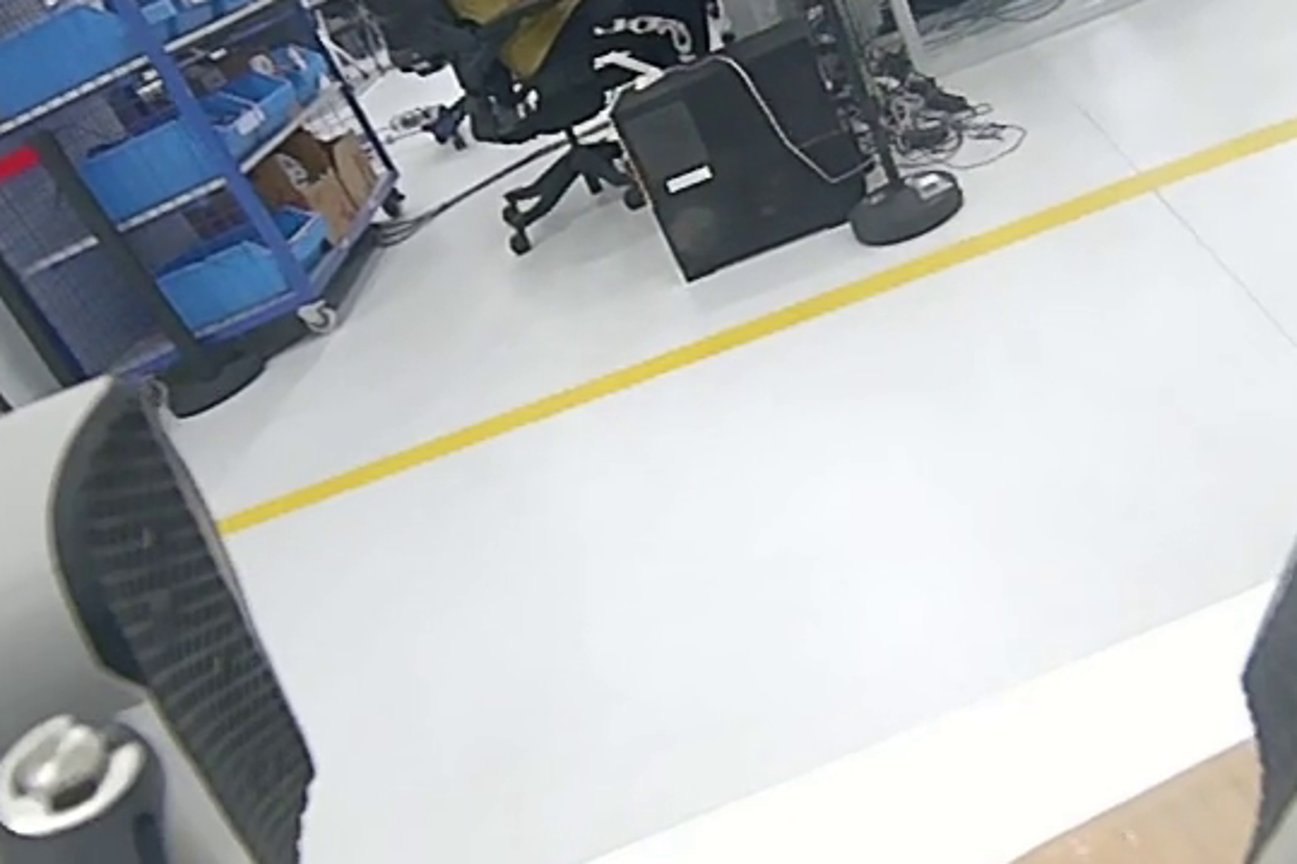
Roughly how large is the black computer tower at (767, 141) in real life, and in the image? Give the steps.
Actual size ≈ 48.7 cm
Edge pixels: (647, 196), (840, 109)
Size in pixels = √((840 − 647)² + (196 − 109)²) = 212 px
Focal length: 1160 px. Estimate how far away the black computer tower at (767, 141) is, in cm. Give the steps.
Distance = focal length × actual size ÷ size in pixels = 1160 × 48.7 ÷ 212 = 266.5 cm
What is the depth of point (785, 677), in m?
1.52
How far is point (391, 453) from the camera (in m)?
2.63
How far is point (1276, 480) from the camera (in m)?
1.46
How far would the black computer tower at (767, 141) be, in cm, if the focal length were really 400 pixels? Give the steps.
Distance = focal length × actual size ÷ size in pixels = 400 × 48.7 ÷ 212 = 91.9 cm
